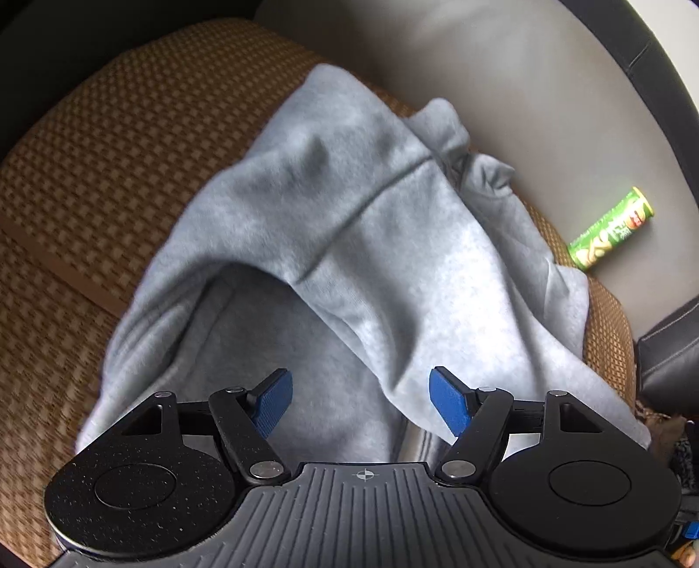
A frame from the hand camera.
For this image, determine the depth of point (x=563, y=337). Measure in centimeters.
40.8 centimeters.
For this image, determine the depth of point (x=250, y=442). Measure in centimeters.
7.0 centimeters.
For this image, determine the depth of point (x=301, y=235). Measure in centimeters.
22.2 centimeters.
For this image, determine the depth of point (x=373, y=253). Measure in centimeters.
26.2 centimeters.
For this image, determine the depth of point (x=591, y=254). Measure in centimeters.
57.3 centimeters.
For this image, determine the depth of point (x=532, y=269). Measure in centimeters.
40.6 centimeters.
